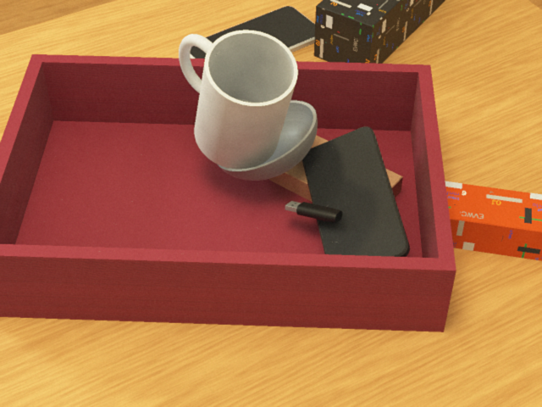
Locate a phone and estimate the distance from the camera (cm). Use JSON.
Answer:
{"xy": [358, 196], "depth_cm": 85.3}

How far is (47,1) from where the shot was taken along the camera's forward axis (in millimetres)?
2854

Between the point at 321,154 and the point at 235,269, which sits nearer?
the point at 235,269

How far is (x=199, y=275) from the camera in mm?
762

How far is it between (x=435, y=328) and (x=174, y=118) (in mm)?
345

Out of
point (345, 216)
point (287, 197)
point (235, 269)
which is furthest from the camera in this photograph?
point (287, 197)

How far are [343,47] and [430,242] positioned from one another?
0.306 metres

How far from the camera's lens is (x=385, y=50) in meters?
1.049

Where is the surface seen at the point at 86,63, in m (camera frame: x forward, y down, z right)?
(0.931, -0.133, -0.174)

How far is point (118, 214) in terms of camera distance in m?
0.889

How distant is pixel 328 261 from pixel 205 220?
16.9 centimetres

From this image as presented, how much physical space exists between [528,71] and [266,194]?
338 mm

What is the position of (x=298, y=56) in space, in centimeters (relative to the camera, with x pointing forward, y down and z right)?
(106.6, -15.9, 3.0)

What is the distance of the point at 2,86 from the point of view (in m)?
1.026

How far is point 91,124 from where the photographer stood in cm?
97.9

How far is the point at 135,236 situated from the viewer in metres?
0.869

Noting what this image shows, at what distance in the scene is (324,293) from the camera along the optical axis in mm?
771

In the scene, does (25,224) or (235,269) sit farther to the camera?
(25,224)
